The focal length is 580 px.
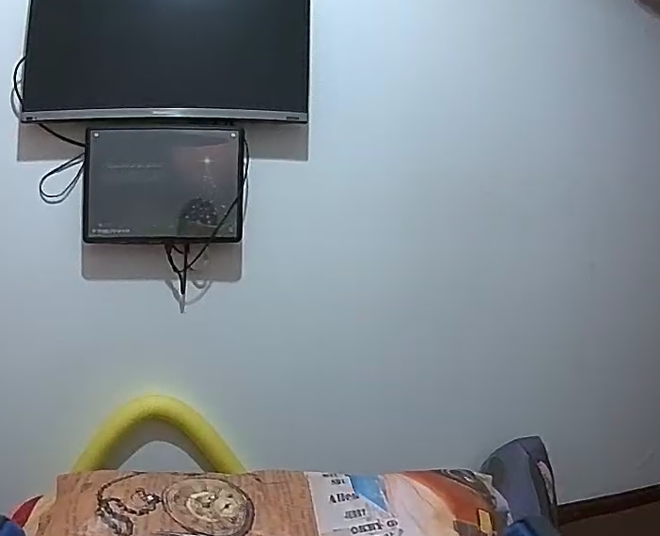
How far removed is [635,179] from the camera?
1.863 metres

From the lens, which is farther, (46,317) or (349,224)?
(349,224)

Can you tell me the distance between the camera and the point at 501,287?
5.663ft

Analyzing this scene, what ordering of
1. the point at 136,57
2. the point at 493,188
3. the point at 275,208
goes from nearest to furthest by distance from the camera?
the point at 136,57, the point at 275,208, the point at 493,188

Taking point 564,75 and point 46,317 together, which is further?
point 564,75

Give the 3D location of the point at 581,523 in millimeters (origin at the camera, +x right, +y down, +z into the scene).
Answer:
(982, 919, 1886)

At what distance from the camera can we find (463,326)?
1.697 meters

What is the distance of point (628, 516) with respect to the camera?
1920 millimetres

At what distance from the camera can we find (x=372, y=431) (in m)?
1.642

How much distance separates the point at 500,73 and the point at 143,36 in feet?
3.446

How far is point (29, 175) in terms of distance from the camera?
1.339 metres

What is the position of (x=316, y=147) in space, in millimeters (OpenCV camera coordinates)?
(-33, -328, 1543)

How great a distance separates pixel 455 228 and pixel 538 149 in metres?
0.404

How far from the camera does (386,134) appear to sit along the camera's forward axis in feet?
5.232

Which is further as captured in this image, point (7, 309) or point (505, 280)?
point (505, 280)

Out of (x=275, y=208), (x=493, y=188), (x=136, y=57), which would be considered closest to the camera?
(x=136, y=57)

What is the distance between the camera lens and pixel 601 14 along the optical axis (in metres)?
1.792

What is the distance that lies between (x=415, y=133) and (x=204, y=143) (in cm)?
60.1

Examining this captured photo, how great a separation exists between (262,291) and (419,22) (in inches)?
36.36

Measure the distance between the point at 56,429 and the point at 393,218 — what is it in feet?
3.596

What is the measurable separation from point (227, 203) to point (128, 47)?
48.4cm

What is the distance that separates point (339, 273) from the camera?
158.1cm

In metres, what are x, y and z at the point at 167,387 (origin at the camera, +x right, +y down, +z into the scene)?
(-0.431, 0.315, 1.471)
